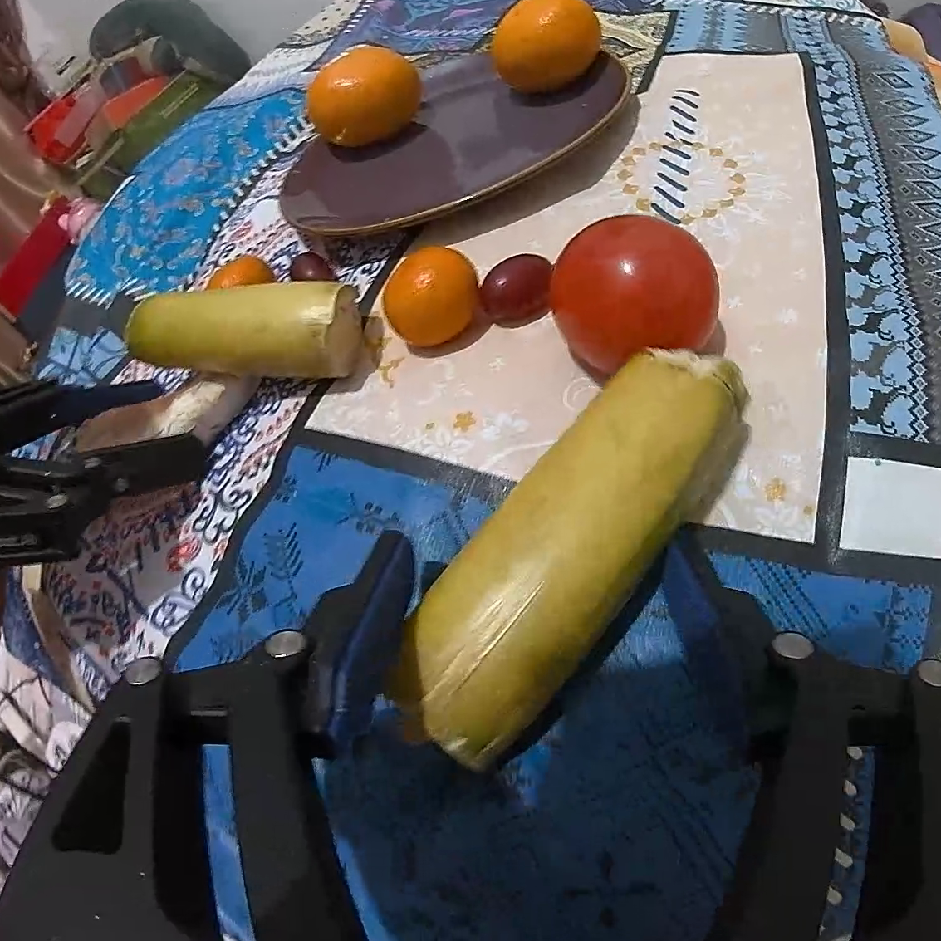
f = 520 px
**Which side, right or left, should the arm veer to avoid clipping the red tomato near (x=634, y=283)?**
Left.

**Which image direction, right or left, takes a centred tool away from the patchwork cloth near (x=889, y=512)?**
Left.

